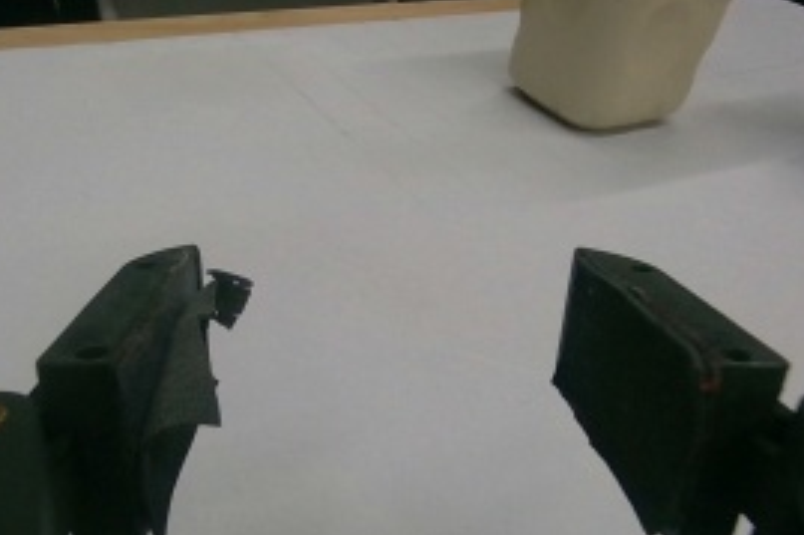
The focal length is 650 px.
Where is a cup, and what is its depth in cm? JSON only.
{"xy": [620, 49], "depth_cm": 31.0}
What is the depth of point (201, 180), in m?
0.28
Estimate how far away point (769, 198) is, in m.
0.31
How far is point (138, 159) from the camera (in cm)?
28.6
